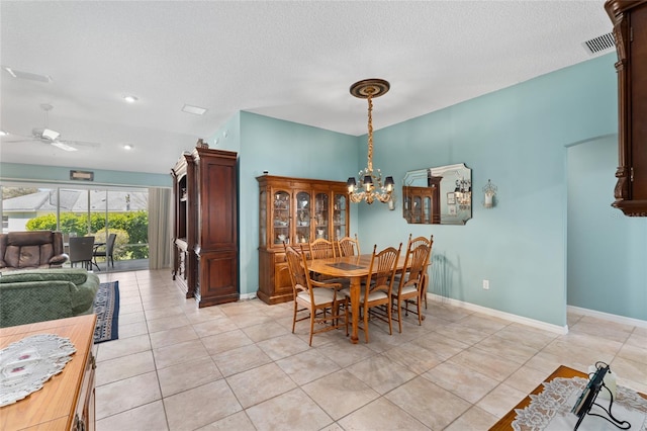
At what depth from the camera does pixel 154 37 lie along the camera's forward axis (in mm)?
2650

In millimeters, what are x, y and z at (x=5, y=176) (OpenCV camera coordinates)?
(-7422, -909, 6668)

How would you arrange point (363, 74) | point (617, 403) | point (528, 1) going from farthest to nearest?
point (363, 74) > point (528, 1) > point (617, 403)

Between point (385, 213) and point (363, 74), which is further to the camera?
point (385, 213)

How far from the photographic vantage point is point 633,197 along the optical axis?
4.02 feet

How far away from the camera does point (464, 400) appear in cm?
209

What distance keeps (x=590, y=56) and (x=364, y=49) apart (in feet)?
7.77

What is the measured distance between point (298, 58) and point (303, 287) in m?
2.49

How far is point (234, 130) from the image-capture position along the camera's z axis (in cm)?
468

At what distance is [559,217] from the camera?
324 cm

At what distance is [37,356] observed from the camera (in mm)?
1071

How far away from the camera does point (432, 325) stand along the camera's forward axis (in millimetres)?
3459

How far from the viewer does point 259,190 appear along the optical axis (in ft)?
15.3

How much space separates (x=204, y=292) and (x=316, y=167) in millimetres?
2838

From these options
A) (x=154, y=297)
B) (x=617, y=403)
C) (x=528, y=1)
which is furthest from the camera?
(x=154, y=297)

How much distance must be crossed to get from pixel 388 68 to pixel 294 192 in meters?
2.28

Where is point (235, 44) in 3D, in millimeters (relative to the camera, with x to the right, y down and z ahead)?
(-857, -1660, 2768)

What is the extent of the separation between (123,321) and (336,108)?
13.6ft

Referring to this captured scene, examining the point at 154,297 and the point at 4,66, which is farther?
the point at 154,297

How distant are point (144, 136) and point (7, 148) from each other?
3061mm

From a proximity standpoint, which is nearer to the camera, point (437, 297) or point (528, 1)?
point (528, 1)

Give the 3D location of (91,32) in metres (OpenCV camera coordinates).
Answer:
(-2.07, -1.63, 2.54)

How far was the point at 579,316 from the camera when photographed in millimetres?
3756
